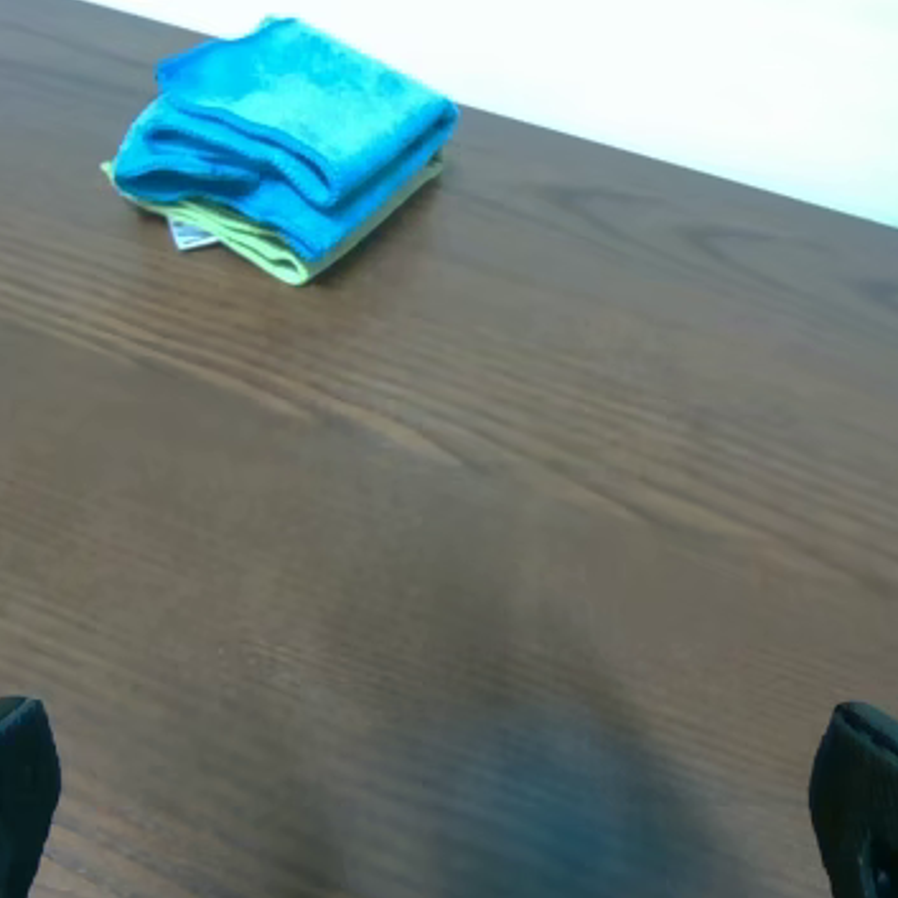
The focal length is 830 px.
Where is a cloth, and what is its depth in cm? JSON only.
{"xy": [283, 136], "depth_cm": 34.8}
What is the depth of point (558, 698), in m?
0.258
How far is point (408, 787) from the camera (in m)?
0.230
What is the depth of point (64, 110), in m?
0.472
